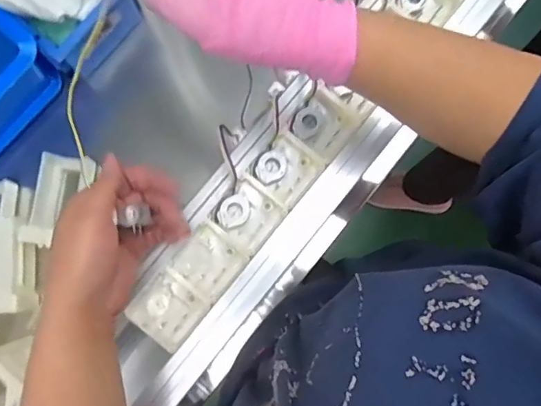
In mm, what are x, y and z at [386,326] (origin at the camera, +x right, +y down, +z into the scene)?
(62, 66, 267)

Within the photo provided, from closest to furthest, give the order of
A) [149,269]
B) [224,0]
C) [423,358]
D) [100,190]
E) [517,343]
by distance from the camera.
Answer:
[517,343], [423,358], [224,0], [100,190], [149,269]

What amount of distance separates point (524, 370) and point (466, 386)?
0.084ft

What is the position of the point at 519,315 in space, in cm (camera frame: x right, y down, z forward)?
(11.7, 5.3, 23.3)

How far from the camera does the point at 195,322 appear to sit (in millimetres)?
407

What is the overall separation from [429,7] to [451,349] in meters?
0.337

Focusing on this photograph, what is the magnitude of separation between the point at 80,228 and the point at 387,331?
0.647ft

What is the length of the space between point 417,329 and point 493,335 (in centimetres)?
3.7

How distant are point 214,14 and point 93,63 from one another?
1.122 ft

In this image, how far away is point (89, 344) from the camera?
0.320 m

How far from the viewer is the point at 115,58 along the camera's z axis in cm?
60.3

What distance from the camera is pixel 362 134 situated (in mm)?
434

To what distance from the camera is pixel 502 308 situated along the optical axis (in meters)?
0.242

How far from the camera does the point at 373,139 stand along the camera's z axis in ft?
1.431

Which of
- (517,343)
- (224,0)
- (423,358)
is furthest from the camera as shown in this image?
(224,0)

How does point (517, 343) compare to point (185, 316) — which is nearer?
point (517, 343)

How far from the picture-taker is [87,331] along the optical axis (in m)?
0.318

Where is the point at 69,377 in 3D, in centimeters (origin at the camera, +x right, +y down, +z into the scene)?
(-12.8, 11.1, 31.2)

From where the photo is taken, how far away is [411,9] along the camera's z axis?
1.442 feet

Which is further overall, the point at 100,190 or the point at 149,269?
the point at 149,269

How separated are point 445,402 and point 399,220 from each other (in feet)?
3.467

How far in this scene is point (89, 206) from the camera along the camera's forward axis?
1.046 ft

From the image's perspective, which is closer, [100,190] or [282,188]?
[100,190]
